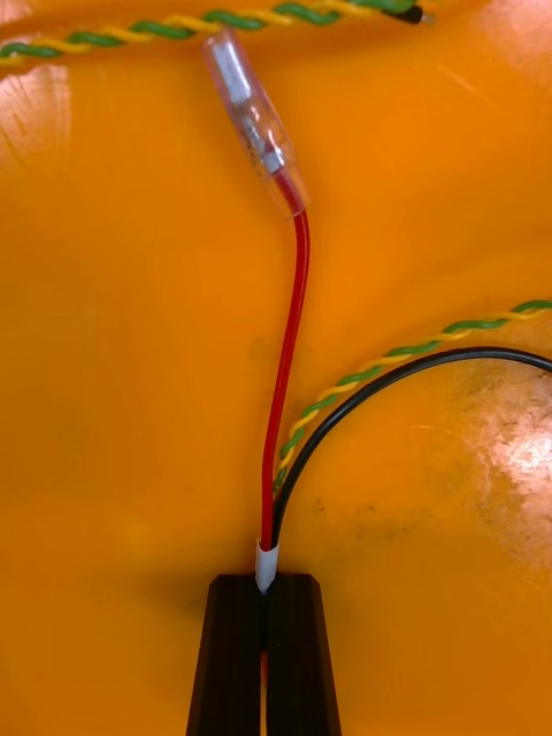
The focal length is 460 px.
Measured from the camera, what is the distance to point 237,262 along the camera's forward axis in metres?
0.069

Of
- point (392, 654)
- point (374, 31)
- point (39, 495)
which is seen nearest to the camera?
point (374, 31)

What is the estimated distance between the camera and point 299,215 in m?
0.065

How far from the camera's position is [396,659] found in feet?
0.349

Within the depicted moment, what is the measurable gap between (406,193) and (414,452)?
4.5 cm

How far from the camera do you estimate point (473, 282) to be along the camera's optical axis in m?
0.071

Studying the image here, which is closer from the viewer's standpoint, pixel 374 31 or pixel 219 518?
pixel 374 31

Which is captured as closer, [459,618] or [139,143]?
[139,143]

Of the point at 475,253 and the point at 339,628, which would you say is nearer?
the point at 475,253

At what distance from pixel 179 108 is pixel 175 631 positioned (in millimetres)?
103

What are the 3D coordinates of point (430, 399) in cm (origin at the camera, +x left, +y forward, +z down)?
(-2.9, 7.9, 0.6)

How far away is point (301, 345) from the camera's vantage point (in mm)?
75

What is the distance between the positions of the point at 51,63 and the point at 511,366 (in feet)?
0.270

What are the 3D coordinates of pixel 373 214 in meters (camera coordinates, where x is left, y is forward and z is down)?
(-0.016, 0.067, -0.023)

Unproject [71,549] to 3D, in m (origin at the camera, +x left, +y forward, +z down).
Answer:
(0.039, 0.091, 0.037)

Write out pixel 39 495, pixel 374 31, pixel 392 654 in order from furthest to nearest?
1. pixel 392 654
2. pixel 39 495
3. pixel 374 31

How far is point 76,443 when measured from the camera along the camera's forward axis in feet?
0.266

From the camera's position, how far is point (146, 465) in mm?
83

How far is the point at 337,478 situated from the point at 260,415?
20 millimetres

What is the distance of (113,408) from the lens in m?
0.078

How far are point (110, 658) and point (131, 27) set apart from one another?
12.2 centimetres

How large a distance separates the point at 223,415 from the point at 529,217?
0.188 feet

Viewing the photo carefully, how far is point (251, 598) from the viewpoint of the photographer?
9.1cm
